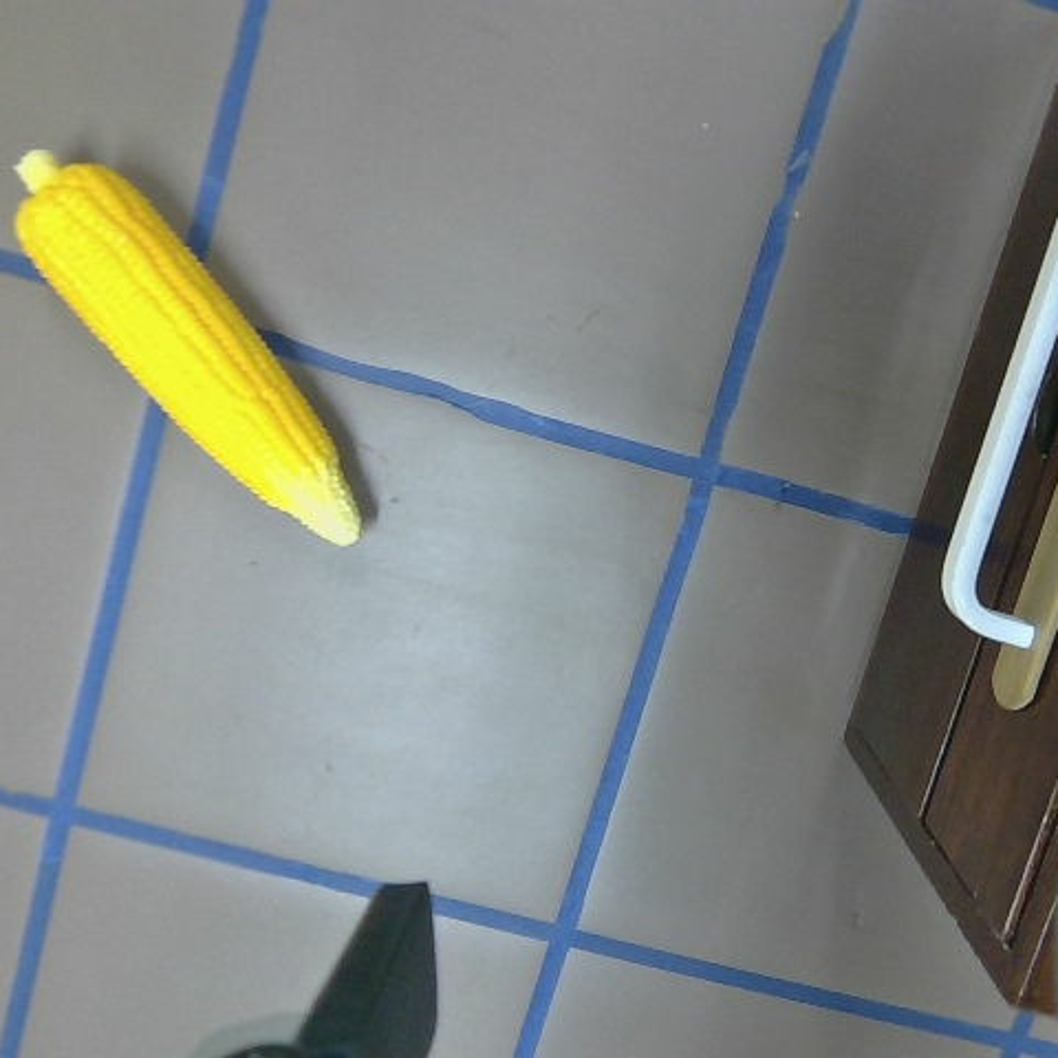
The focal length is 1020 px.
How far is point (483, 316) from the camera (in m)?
0.458
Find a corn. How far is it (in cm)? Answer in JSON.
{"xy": [91, 232], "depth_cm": 40.3}
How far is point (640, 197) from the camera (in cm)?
45.4
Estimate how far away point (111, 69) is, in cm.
43.7
